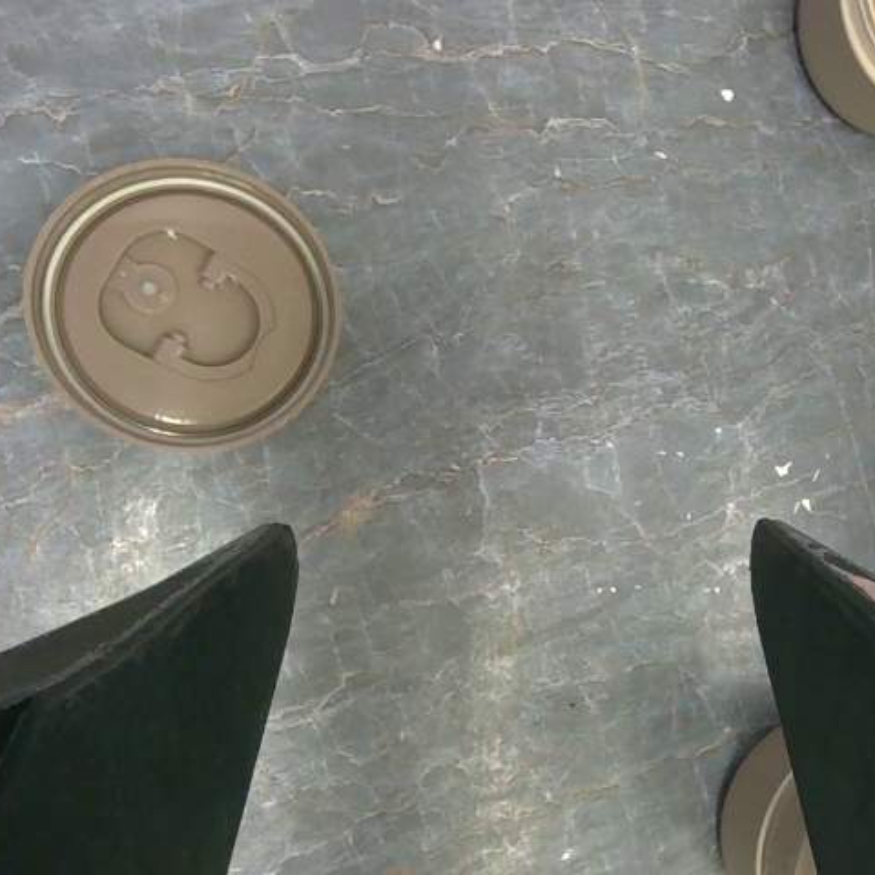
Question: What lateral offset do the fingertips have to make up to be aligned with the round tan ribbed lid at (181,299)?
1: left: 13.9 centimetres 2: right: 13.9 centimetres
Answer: 1: left: 13.9 centimetres

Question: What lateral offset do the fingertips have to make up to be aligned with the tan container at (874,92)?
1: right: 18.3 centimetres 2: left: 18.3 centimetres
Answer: 1: right: 18.3 centimetres

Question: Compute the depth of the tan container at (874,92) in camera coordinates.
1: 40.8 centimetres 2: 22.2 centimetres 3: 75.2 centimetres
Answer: 1: 40.8 centimetres

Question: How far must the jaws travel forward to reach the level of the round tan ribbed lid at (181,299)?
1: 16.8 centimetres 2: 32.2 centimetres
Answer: 1: 16.8 centimetres

